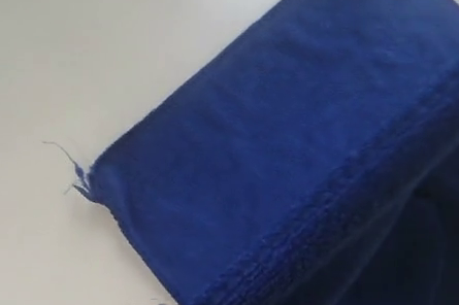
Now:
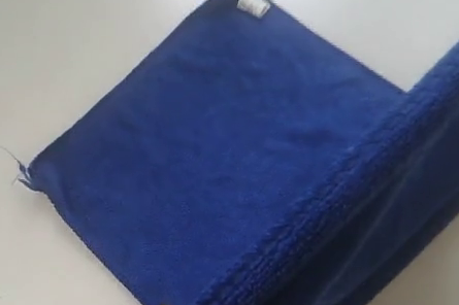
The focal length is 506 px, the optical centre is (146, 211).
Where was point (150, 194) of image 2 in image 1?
[243, 220]
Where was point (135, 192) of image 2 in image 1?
[224, 216]
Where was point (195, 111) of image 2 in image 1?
[306, 113]
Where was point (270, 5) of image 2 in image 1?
out of view
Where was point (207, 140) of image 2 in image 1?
[322, 154]
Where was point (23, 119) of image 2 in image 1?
[79, 101]
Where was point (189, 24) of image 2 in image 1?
out of view
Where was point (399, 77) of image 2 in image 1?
out of view
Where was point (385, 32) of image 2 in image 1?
out of view
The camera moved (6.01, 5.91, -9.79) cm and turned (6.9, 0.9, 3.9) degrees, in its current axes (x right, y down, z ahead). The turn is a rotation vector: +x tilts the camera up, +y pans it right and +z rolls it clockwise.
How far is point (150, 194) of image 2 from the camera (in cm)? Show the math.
In image 1: (243, 220)
Lens distortion: small
Without the rotation = (243, 220) rotated by (-6.9, -0.9, -3.9) degrees = (238, 275)
Disparity in x = 238 - 150 = 88 px
Pixels from centre = 238 - 146 = 92 px
Depth = (focal length * move right - pixels from centre * move ahead) / disparity = (506 * 6.01 - 92 * (-9.79)) / 88 = (3041.06 - (-900.68)) / 88 = 3941.74 / 88 = 44.8 cm
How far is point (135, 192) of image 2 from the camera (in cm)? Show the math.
In image 1: (224, 216)
Lens distortion: small
Without the rotation = (224, 216) rotated by (-6.9, -0.9, -3.9) degrees = (219, 272)
Disparity in x = 219 - 135 = 84 px
Pixels from centre = 219 - 146 = 73 px
Depth = (focal length * move right - pixels from centre * move ahead) / disparity = (506 * 6.01 - 73 * (-9.79)) / 84 = (3041.06 - (-714.67)) / 84 = 3755.73 / 84 = 44.7 cm
